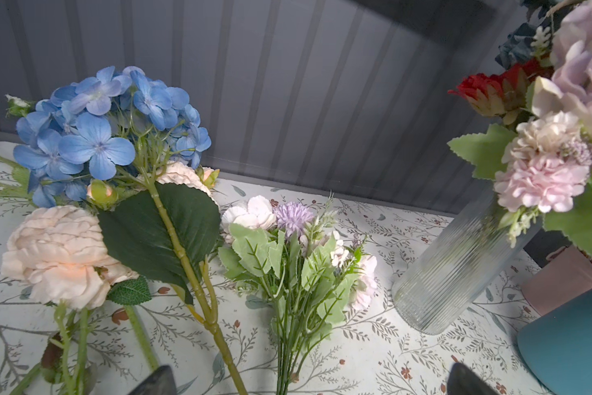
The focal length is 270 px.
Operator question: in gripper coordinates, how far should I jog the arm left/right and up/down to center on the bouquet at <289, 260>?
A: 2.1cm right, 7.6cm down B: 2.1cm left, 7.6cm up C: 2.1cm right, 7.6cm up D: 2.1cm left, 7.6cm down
D

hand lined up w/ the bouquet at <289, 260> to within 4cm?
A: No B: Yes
A

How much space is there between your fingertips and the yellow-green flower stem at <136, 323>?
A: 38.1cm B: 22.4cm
B

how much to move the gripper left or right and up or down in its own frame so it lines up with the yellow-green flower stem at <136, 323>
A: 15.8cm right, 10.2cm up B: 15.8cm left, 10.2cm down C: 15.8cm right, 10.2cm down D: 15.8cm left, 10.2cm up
B

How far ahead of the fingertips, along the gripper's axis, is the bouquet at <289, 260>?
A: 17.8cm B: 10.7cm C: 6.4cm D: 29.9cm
A

